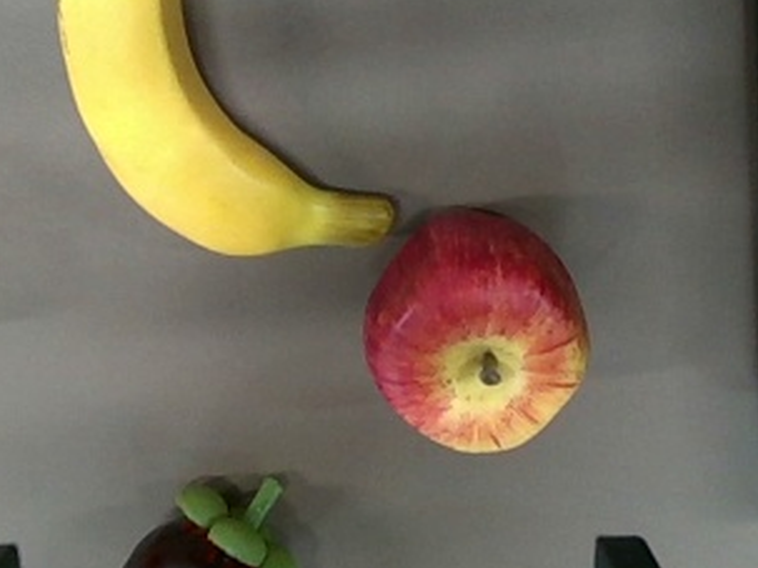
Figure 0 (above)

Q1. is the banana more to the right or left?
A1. Left.

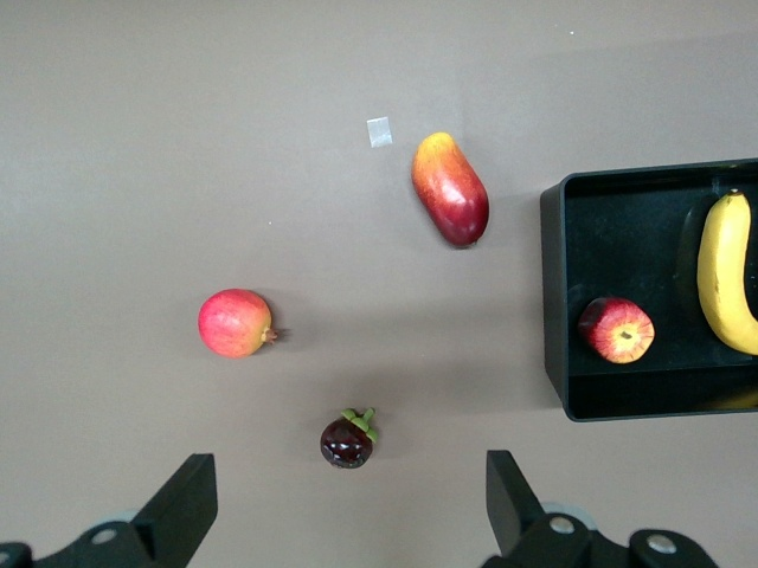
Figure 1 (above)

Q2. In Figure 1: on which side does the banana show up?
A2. Right.

